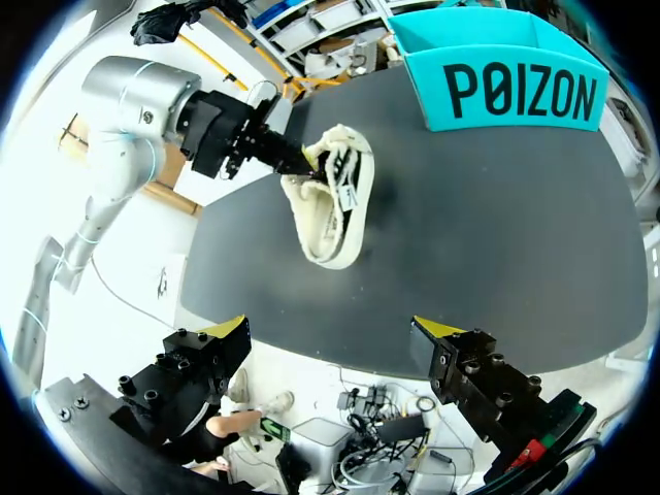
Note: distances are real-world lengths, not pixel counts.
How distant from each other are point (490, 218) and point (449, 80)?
200mm

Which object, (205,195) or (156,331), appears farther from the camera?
(156,331)

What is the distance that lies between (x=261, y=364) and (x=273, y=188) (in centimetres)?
123.0

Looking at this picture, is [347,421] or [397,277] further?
[347,421]

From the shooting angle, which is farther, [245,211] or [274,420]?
[274,420]

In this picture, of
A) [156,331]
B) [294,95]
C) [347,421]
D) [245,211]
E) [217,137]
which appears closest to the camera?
[217,137]

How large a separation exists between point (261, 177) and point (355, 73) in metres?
1.471

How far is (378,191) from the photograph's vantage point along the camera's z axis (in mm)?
333

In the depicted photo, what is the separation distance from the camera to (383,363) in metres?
0.246

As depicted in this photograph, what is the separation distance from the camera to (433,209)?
0.277 metres

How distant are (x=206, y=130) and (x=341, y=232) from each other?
0.668 feet

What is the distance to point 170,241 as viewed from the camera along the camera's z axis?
3.946ft

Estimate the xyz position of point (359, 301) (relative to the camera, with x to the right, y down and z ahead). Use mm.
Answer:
(38, 78, 293)

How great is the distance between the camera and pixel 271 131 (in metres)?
0.241

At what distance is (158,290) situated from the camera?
1118 millimetres

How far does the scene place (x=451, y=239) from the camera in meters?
0.252

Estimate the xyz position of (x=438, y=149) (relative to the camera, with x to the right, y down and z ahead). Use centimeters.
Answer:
(17.3, -15.5, 29.8)

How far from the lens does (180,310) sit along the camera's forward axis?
36.07 inches

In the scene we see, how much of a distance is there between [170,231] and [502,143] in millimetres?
1683

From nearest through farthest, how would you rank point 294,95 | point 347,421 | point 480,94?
1. point 480,94
2. point 347,421
3. point 294,95

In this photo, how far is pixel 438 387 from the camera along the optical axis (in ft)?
0.233

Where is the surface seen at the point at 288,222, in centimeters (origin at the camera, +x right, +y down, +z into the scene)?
(-8.4, -4.5, 41.9)

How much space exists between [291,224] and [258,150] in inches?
7.26
